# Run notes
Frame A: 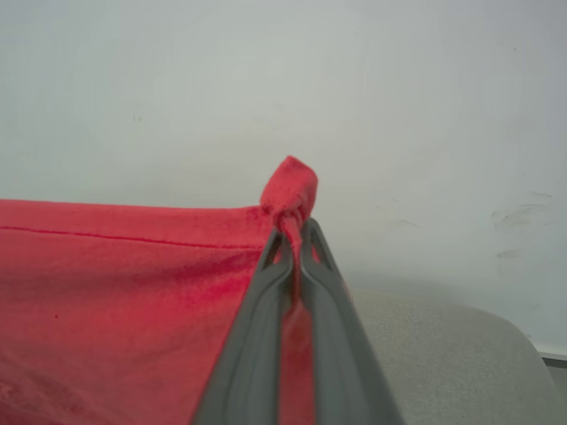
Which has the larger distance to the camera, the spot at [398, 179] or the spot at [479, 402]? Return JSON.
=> {"value": "spot at [398, 179]"}
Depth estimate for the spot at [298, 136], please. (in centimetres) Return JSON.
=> {"value_cm": 52}
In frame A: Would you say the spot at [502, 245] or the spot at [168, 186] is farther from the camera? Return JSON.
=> {"value": "spot at [168, 186]"}
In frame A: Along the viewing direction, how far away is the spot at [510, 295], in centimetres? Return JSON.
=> {"value_cm": 60}
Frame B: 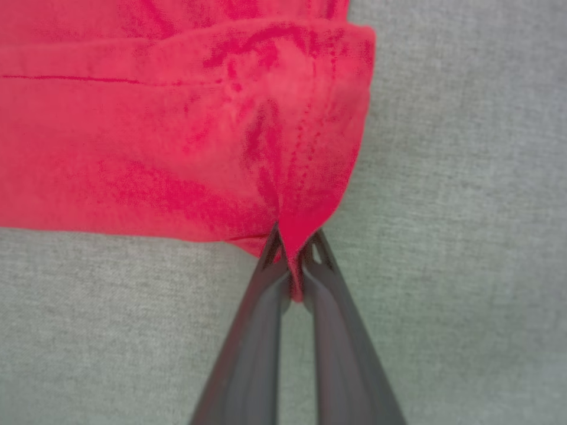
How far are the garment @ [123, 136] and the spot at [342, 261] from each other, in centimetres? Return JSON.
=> {"value_cm": 9}
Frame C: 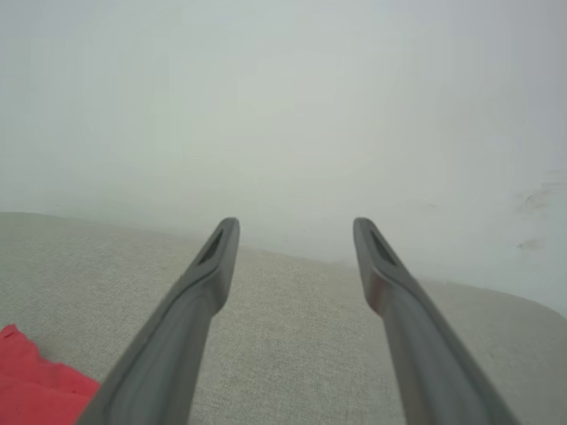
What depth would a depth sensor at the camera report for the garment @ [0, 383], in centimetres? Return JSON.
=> {"value_cm": 25}
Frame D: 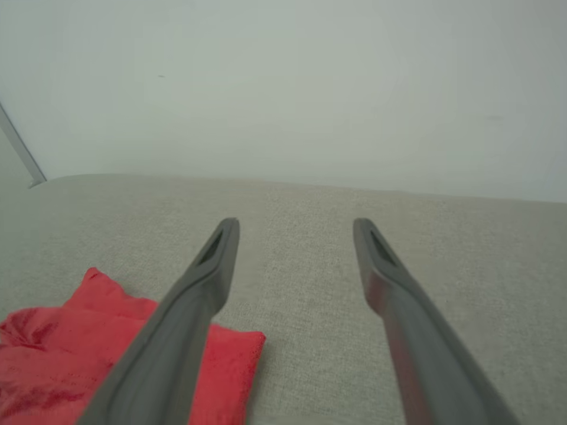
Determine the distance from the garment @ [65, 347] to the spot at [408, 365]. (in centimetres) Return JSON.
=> {"value_cm": 27}
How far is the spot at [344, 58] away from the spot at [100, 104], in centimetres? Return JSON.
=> {"value_cm": 59}
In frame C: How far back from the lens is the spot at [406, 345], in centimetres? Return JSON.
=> {"value_cm": 7}
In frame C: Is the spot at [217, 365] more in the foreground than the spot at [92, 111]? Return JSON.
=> {"value": true}
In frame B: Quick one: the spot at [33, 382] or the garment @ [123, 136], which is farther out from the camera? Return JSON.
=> {"value": "spot at [33, 382]"}
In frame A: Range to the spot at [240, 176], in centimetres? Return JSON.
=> {"value_cm": 60}
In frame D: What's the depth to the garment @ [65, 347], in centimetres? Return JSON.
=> {"value_cm": 23}
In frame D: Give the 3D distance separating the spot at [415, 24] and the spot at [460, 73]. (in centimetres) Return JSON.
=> {"value_cm": 11}
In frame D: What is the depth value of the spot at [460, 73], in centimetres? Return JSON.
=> {"value_cm": 45}
